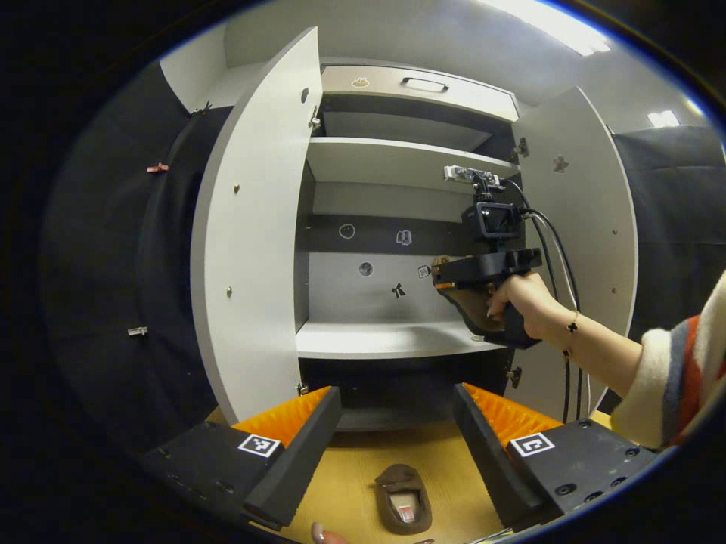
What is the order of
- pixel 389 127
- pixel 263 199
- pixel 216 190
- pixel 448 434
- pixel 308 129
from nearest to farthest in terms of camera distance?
1. pixel 216 190
2. pixel 263 199
3. pixel 308 129
4. pixel 448 434
5. pixel 389 127

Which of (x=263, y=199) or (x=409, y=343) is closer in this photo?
(x=263, y=199)

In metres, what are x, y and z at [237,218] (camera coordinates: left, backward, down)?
(0.114, -0.192, -0.054)

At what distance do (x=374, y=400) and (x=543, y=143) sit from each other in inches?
29.98

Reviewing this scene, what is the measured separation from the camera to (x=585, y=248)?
0.257m

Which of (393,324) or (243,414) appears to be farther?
(393,324)

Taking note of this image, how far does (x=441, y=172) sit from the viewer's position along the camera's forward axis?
536 mm

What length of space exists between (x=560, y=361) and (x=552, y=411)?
114mm

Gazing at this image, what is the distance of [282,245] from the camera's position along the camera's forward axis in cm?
33.8

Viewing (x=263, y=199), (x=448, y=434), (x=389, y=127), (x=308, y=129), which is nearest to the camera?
(x=263, y=199)

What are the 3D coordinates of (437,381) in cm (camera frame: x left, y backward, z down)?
(-19.6, -57.8, 34.5)

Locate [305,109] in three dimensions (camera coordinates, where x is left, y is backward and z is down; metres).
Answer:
(0.115, -0.331, -0.326)

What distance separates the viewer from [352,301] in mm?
670

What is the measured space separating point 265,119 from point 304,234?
0.384m

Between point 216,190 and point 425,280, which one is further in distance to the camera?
point 425,280

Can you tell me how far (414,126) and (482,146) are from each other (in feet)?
0.738

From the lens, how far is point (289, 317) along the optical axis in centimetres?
37.2

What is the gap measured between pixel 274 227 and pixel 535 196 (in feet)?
1.593

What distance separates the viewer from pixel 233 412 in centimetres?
15.0

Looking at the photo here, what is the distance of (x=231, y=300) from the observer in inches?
7.28

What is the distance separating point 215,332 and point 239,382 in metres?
0.063

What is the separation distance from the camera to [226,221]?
172mm

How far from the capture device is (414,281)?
675 millimetres
